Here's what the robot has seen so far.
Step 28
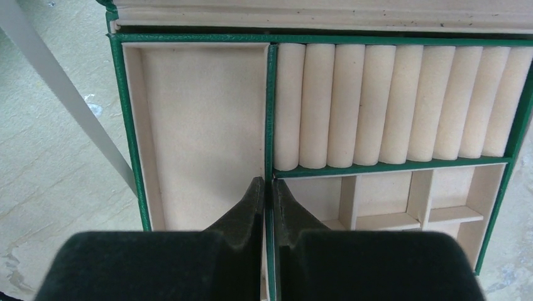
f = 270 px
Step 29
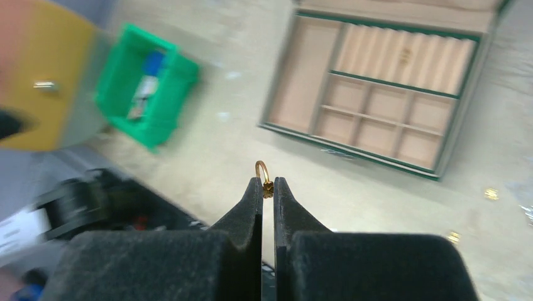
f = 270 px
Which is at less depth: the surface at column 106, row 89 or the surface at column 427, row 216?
surface at column 427, row 216
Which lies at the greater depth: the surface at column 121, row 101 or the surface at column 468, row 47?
surface at column 121, row 101
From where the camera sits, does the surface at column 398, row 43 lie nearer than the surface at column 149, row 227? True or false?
True.
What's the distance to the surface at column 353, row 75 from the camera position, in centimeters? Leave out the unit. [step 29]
33.4
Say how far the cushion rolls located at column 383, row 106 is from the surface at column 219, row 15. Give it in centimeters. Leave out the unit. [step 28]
9.1
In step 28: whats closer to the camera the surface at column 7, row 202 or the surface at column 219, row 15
surface at column 219, row 15
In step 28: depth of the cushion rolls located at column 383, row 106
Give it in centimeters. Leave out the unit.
14.1
